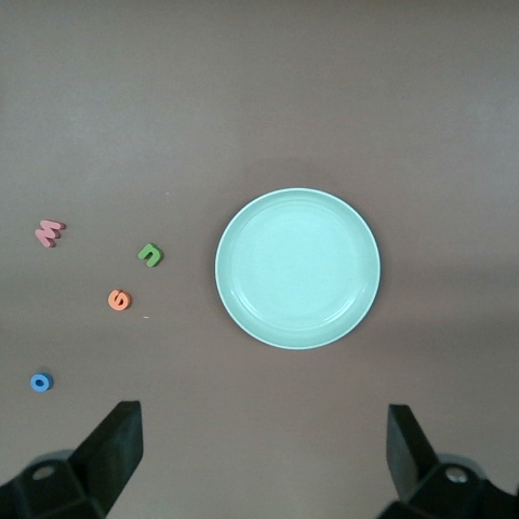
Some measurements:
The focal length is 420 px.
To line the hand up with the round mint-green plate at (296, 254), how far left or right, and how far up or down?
Move the gripper 16 millimeters to the right and 26 millimeters up.

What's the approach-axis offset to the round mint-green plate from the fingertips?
Something like 362 millimeters.

